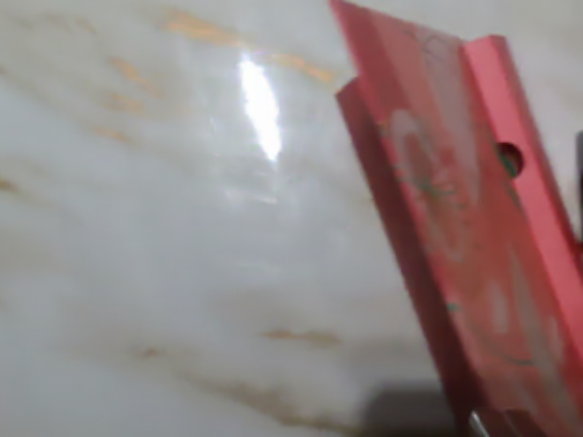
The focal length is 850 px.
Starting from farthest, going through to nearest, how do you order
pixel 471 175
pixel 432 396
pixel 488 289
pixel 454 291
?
1. pixel 432 396
2. pixel 471 175
3. pixel 488 289
4. pixel 454 291

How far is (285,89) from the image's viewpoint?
1.608 feet

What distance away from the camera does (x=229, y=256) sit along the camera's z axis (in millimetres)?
489

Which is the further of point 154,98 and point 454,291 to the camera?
point 154,98

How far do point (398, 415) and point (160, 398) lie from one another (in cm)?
13.7

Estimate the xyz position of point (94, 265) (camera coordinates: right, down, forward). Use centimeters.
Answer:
(-11.1, 2.7, 49.0)

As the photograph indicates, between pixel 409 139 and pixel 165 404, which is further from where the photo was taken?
pixel 165 404

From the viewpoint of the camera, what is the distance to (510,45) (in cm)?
48.9

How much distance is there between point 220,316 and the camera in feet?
1.603

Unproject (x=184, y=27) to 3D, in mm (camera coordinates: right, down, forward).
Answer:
(-60, -108, 491)

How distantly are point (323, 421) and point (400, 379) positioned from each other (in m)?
0.050

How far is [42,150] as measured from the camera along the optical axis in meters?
0.491

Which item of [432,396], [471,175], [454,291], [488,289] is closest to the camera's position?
[454,291]

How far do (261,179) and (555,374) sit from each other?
0.650ft

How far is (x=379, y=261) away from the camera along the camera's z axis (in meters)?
0.488

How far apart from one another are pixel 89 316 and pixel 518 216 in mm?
245

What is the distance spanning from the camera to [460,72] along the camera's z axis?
1.424ft

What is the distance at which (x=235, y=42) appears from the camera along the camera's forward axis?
491 millimetres

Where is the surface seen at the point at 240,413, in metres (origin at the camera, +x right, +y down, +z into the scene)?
(-0.029, 0.112, 0.487)

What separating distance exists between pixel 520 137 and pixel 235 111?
0.162m

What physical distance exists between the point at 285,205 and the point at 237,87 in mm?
73

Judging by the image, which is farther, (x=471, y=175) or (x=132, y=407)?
(x=132, y=407)

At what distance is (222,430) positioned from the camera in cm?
48.7
